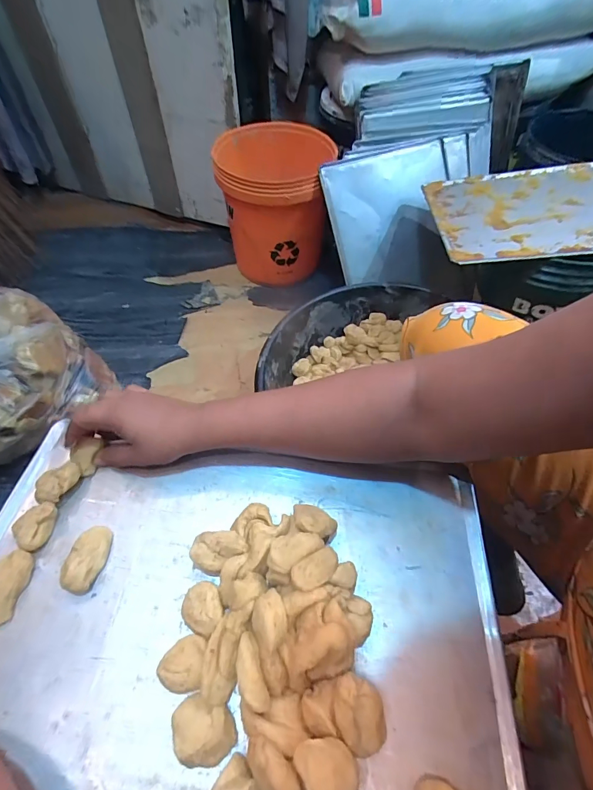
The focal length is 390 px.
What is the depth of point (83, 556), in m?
0.324
